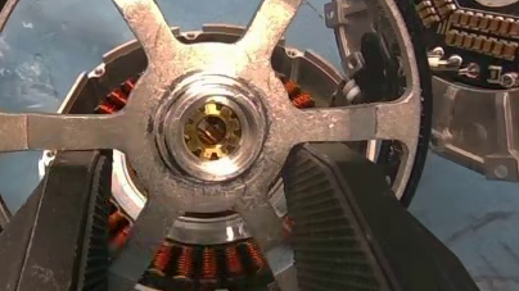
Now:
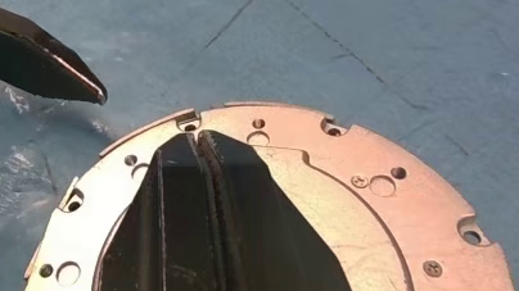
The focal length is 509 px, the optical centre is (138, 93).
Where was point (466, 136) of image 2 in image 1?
hidden
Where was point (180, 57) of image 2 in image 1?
out of view
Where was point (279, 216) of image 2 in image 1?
on the gripper
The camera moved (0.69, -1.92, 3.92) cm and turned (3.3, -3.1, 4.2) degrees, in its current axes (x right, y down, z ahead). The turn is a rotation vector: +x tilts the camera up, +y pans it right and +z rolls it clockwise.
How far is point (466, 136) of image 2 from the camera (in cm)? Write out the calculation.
Same point in image 1: hidden, so can't triangulate
Depth ≈ 16.2 cm
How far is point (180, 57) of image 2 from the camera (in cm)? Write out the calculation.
Same point in image 1: out of view, so can't triangulate
Depth ≈ 21.6 cm
